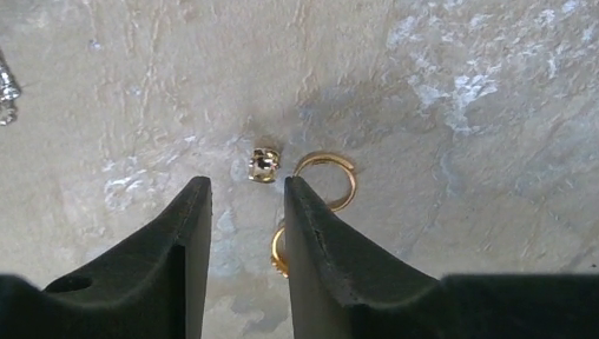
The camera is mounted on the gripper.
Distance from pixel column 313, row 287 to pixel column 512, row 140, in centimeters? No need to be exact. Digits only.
11

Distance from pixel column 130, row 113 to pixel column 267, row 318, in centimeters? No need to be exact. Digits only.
10

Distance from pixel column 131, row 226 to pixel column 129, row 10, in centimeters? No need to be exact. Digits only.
8

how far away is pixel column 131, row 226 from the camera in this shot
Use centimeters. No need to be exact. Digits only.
19

